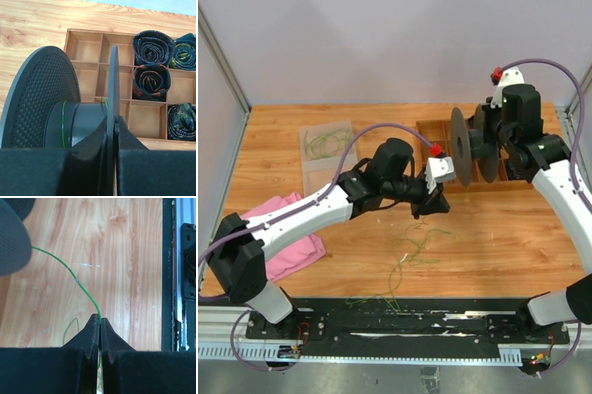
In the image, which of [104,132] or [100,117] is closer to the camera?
[104,132]

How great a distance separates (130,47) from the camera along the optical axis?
0.48 m

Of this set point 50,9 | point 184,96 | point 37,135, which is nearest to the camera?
point 37,135

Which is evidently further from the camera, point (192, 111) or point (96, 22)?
point (96, 22)

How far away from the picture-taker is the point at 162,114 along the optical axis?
0.41 metres

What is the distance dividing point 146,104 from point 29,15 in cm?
41.8

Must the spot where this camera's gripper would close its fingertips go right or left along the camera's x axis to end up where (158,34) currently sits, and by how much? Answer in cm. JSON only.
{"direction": "right", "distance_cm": 12.7}

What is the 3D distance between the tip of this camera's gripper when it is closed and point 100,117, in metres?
0.02

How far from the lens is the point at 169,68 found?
1.358ft

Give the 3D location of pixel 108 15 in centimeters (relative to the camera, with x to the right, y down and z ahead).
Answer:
(3.0, -24.2, 50.9)

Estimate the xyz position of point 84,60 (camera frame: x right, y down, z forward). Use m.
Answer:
(-0.034, -0.100, 0.478)

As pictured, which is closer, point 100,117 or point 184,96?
point 100,117

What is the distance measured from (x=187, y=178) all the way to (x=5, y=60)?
55.7 centimetres

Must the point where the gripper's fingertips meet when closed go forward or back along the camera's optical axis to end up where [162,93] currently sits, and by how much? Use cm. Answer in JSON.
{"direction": "forward", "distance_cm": 22.9}

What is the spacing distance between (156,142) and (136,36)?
10.24 inches

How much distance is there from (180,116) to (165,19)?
302mm

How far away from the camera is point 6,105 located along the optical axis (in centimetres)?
11.6

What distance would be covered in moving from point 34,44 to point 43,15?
0.09 metres

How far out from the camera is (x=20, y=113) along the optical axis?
127 millimetres

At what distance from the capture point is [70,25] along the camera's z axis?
1.683 feet

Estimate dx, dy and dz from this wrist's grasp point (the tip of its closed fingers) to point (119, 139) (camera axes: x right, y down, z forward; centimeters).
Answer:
(-0.3, 0.3, -5.6)

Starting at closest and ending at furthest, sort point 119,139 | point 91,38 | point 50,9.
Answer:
point 119,139 → point 91,38 → point 50,9

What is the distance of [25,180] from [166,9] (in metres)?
0.57

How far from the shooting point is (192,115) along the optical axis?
1.186ft

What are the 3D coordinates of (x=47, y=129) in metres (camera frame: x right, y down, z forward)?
(-0.043, 0.027, 0.160)

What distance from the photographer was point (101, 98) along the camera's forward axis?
413 millimetres

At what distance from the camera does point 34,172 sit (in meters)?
0.03
